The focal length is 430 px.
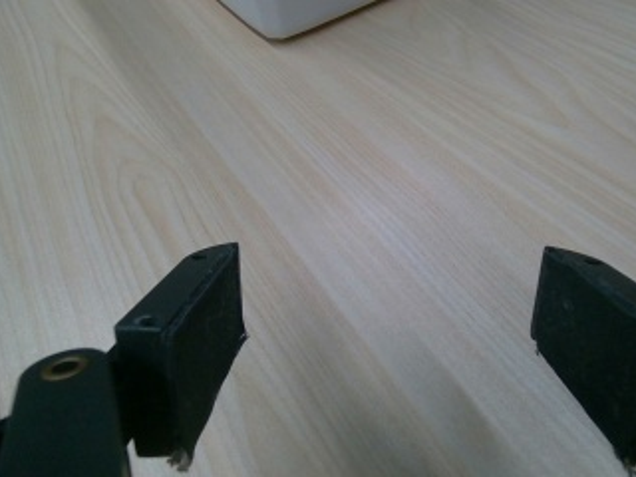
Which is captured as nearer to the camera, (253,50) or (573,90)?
(573,90)

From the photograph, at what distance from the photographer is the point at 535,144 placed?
0.182 meters

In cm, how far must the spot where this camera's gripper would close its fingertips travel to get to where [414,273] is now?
4.7

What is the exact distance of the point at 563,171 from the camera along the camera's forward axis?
0.564 ft

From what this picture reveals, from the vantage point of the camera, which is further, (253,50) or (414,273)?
(253,50)

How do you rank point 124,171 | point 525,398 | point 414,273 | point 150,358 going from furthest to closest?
point 124,171, point 414,273, point 525,398, point 150,358

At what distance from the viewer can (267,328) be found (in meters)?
0.150

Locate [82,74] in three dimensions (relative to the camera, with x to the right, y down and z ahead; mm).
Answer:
(-133, -93, 252)

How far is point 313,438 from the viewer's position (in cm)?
12.8

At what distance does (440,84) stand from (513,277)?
11.0 cm

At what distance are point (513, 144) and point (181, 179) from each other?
14.7 cm

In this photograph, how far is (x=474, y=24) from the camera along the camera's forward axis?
9.28 inches

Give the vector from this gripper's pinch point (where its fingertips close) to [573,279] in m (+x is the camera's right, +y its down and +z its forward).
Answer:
(0.034, 0.002, -0.031)

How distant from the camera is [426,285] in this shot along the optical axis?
0.496ft

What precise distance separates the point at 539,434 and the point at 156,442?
0.105 meters

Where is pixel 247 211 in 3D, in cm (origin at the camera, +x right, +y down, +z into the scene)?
(-2.9, -1.1, 18.1)

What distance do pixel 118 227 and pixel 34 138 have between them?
0.085m

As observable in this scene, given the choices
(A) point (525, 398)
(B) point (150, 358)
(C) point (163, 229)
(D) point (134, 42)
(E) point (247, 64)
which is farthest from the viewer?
(D) point (134, 42)

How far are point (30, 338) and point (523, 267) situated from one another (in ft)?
0.586

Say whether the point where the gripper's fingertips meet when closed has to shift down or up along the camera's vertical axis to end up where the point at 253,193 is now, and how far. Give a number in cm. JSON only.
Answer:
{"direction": "up", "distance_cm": 2.5}

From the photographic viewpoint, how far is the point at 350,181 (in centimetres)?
18.3

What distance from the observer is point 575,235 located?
15.5 cm

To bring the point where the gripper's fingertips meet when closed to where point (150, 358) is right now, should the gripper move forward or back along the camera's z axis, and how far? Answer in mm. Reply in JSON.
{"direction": "back", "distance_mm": 45}

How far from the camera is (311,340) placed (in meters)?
0.146

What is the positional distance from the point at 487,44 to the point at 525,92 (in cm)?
4.2

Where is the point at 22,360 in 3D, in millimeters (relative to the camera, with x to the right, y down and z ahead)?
(-103, 43, 156)

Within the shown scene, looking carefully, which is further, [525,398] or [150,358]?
[525,398]
